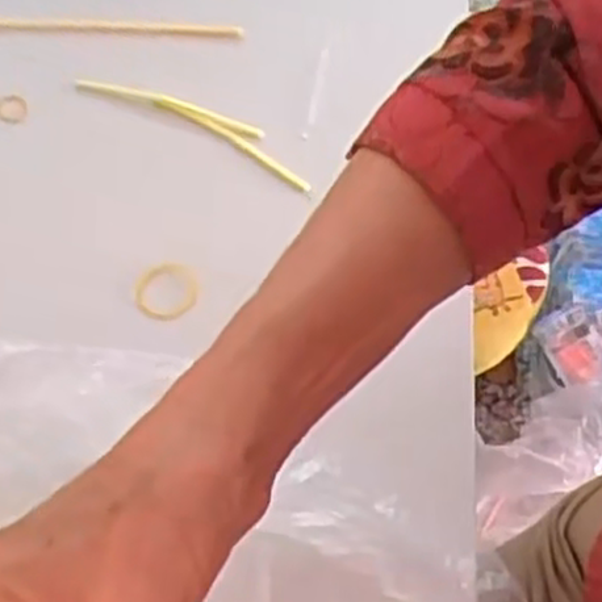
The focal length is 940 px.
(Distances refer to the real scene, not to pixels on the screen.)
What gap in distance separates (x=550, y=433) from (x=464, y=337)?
543mm

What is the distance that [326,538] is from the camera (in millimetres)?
423

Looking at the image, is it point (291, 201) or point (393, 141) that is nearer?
point (393, 141)

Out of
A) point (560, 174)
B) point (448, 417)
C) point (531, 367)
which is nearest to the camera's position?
point (560, 174)

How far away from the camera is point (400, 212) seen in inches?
12.11

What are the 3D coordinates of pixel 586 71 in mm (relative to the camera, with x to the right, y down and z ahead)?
(99, -79, 327)

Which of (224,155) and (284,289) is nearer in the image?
(284,289)

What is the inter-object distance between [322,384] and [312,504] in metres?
0.15

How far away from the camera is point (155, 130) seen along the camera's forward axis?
0.61 m

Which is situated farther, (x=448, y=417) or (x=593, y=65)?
(x=448, y=417)

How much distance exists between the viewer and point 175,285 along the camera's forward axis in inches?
21.29

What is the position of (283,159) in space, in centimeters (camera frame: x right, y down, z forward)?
(-1.0, -8.5, 58.7)

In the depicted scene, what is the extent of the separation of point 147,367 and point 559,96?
210mm

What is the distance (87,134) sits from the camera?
619 millimetres

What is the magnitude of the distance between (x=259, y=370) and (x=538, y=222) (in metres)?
0.14

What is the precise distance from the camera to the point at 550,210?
1.150 ft

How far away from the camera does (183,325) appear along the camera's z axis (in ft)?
1.75

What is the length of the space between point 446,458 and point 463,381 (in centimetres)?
4.0

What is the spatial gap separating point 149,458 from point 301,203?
33.5 centimetres

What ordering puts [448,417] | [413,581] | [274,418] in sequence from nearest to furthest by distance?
1. [274,418]
2. [413,581]
3. [448,417]

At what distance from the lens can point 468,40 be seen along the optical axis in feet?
1.11

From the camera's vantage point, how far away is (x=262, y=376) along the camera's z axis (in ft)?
0.88

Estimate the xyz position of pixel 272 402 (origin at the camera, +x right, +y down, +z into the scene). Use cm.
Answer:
(-0.8, 2.9, 26.8)
